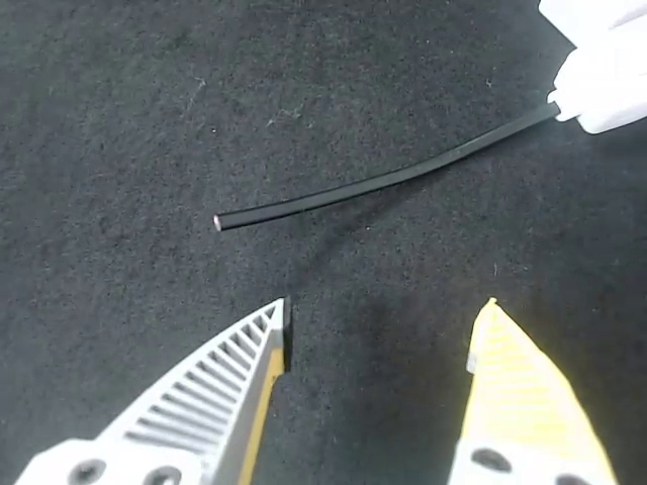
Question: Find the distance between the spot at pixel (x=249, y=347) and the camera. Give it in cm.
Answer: Close to 10.6cm.

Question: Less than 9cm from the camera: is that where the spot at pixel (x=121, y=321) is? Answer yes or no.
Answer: no

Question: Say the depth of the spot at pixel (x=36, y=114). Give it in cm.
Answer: Roughly 19.8cm from the viewpoint.

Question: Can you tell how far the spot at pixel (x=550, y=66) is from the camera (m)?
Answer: Its depth is about 0.177m.

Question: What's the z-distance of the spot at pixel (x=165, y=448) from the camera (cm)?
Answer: It's 7.5cm away.

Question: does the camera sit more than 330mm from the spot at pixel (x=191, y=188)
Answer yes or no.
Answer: no

